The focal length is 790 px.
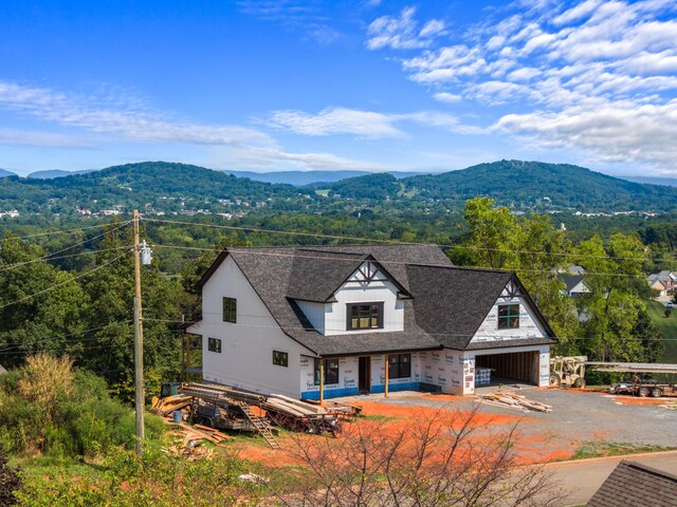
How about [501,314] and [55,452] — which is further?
[501,314]

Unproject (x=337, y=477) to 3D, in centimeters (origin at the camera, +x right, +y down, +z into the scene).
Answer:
(-1, 388, 1366)

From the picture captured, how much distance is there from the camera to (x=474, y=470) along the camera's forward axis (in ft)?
81.7

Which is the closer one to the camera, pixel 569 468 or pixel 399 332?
pixel 569 468

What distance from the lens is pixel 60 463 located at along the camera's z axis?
1050 inches

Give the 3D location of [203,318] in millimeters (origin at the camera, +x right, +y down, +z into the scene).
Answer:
(-7606, 3669, 44594)

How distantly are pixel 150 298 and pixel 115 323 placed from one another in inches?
151

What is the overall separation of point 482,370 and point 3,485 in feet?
95.9

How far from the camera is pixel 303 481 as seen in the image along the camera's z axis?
79.1 feet

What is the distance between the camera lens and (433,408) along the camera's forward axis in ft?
120

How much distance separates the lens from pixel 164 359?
54781 mm

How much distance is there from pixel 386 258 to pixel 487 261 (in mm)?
14597

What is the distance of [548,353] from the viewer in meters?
44.2

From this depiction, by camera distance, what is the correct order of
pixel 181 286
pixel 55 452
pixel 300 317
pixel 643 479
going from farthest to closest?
pixel 181 286
pixel 300 317
pixel 55 452
pixel 643 479

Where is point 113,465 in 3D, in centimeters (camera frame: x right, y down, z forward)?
(-468, 441, 1645)

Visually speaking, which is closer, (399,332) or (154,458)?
(154,458)

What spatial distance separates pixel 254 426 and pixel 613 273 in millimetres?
38322

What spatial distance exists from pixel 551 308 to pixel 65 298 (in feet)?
124

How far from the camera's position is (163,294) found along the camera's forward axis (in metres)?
53.3

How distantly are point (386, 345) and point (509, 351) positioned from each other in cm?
709

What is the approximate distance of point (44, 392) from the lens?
1141 inches

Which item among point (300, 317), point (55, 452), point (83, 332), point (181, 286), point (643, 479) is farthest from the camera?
point (181, 286)

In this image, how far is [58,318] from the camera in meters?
58.5
